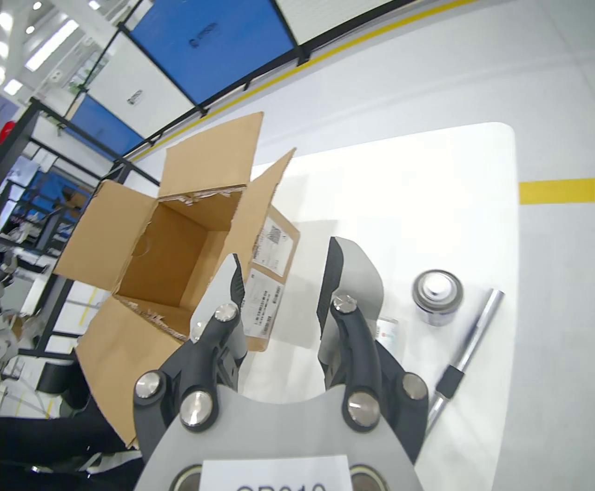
Which one is closer up, the small white carton at (386, 331) or the spot at pixel (354, 56)?
1. the spot at pixel (354, 56) 2. the small white carton at (386, 331)
Answer: 2. the small white carton at (386, 331)
I need to know: is the spot at pixel (173, 59) over 440 centimetres from the camera?
1. No 2. Yes
Answer: 1. No
What is the Euclidean distance between the spot at pixel (447, 275) and the small white carton at (386, 331)?
1. 6 centimetres 2. 10 centimetres
Answer: 2. 10 centimetres
